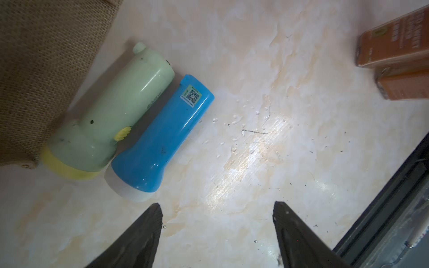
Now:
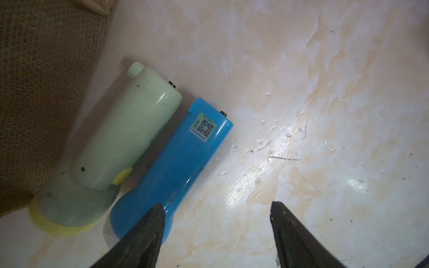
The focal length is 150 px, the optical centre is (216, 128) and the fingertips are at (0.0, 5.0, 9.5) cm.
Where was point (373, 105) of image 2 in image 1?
[317, 94]
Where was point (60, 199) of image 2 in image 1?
[71, 144]
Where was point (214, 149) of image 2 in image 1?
[200, 114]
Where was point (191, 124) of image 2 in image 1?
[182, 92]
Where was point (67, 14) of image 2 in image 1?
[84, 0]
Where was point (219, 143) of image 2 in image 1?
[204, 111]
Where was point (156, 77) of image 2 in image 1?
[156, 54]
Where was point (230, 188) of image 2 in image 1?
[211, 155]
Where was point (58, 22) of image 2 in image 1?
[77, 5]
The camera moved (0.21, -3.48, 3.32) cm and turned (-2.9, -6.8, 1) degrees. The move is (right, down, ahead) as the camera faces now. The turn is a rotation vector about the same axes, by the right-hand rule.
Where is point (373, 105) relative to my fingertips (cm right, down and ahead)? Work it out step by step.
Match in image 1: (317, 94)
Lens distortion: small
With the camera's turn undone = (317, 94) rotated by (2.9, 6.8, -1) degrees = (346, 80)
Shift in x = 346 - 373 = -27 px
Pixels from centre = 346 - 216 = 130 px
Depth = (focal length × move right - pixels from centre × move ahead) / shift = (150 × 0.21 - 130 × 3.32) / (-27) = (31.5 - 431.6) / (-27) = -400.1 / (-27) = 14.8 cm
Right of the camera ≈ 15.6 cm
Down from the camera ≈ -2.1 cm
Offset = (right, down, depth) - fingertips = (15.6, -2.1, 14.8) - (0.0, 5.0, 9.5) = (15.6, -7.1, 5.3) cm
Would closing now pinch that exact spot? no
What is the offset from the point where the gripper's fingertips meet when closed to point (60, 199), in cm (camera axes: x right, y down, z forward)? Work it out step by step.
Match in image 1: (71, 144)
Lens distortion: small
With the camera's turn undone = (71, 144) rotated by (2.9, 6.8, -1) degrees = (103, 137)
Shift in y = 137 - 199 = -62 px
Pixels from centre = 137 - 128 = 9 px
Depth = (focal length × move down - pixels from centre × move ahead) / shift = (150 × (-3.48) - 9 × 3.32) / (-62) = (-522 - 29.88) / (-62) = -551.88 / (-62) = 8.9 cm
Right of the camera ≈ -9.3 cm
Down from the camera ≈ 4.0 cm
Offset = (right, down, depth) - fingertips = (-9.3, 4.0, 8.9) - (0.0, 5.0, 9.5) = (-9.3, -1.0, -0.6) cm
Would closing now pinch that exact spot? no
